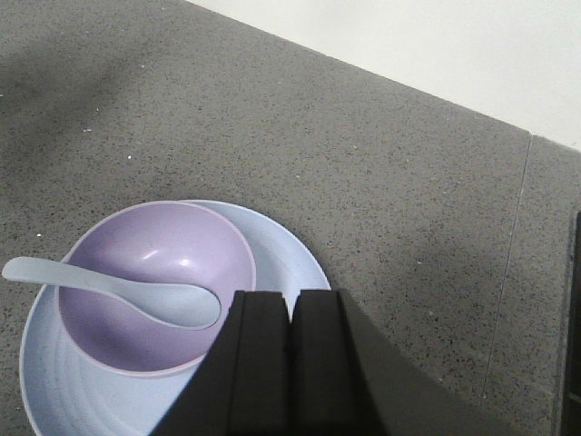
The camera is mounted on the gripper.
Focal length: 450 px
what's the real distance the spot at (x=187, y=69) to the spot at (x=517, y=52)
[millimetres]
384
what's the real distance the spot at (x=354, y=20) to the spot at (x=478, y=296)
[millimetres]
359
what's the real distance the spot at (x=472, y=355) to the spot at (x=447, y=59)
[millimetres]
347
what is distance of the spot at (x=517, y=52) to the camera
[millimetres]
506
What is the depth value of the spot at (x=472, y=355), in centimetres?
37.5
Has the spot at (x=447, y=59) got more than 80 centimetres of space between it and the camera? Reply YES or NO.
NO.
